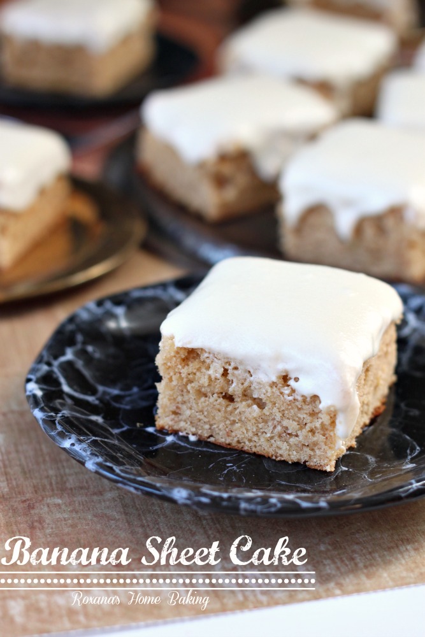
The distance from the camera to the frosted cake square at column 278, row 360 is 0.383 metres.
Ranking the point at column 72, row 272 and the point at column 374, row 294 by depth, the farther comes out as the point at column 72, row 272.
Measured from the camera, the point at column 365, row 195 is 0.512 metres away.
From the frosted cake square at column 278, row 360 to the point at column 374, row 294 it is 0.046 metres.
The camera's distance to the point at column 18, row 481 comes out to 0.406 metres.
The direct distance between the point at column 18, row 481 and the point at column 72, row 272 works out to 0.124 metres.
